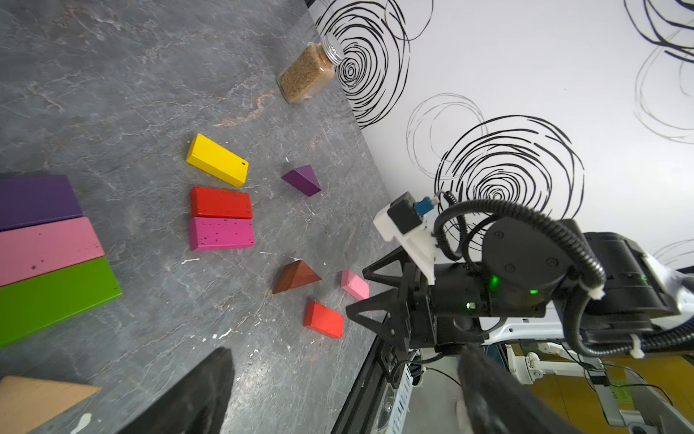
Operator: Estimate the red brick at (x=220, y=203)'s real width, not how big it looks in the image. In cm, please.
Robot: 3.0 cm
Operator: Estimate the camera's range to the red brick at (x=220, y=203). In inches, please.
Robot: 10.1 in
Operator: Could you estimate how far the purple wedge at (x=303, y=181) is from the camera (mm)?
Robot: 366 mm
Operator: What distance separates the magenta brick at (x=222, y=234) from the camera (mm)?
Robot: 246 mm
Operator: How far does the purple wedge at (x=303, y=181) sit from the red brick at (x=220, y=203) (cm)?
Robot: 13.5 cm
